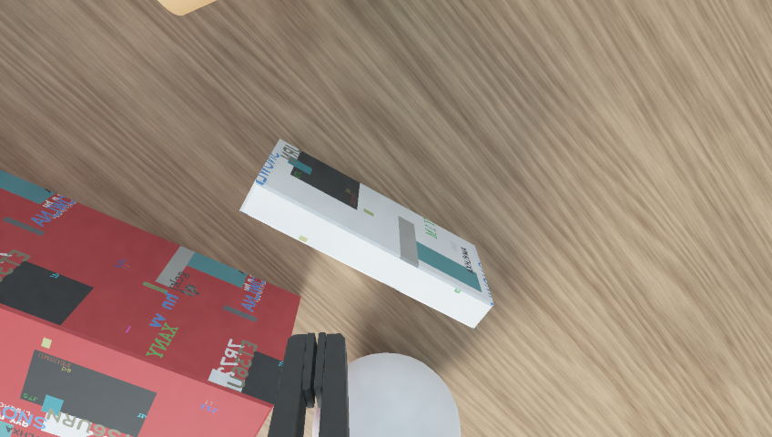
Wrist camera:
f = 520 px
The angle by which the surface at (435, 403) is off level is 76 degrees.
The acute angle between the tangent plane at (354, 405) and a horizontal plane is 64 degrees.
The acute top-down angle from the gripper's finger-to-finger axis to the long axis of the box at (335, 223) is 32 degrees.
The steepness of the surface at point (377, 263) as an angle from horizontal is 0 degrees.
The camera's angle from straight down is 26 degrees.
